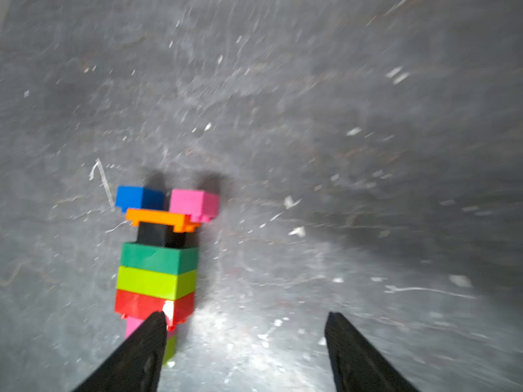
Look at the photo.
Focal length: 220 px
Query: Not the length, the width: how wide is the pink square brick near (196,203)? Reply in plain English.
Result: 2.5 cm or so.
Query: Measure the pink square brick near (196,203) for me, longest side. Reply in plain English.
Result: Best guess, 4.2 cm.
